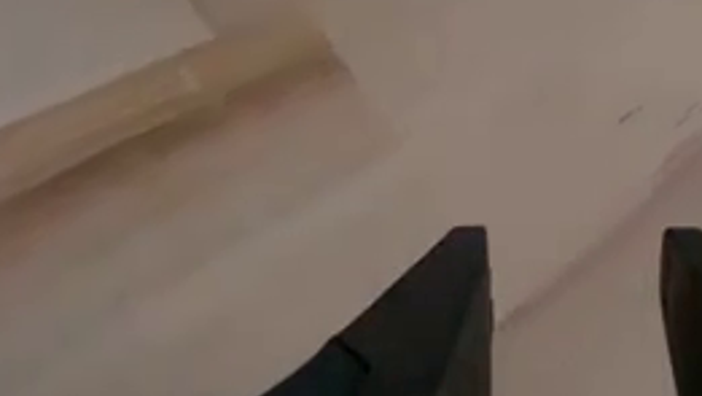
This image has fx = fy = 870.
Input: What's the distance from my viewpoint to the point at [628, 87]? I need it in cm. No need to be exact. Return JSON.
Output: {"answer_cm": 25}
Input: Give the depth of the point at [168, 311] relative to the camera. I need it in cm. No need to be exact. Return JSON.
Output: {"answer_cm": 18}
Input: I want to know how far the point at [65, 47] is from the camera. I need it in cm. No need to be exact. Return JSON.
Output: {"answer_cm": 20}
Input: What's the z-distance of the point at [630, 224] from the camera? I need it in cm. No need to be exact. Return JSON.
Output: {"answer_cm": 23}
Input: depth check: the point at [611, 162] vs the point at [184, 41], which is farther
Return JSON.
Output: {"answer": "point at [611, 162]"}
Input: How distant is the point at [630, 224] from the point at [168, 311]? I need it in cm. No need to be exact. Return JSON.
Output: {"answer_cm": 12}
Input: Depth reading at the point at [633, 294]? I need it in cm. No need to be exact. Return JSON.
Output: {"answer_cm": 22}
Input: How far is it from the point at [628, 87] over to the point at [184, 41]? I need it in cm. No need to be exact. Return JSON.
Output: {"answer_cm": 13}
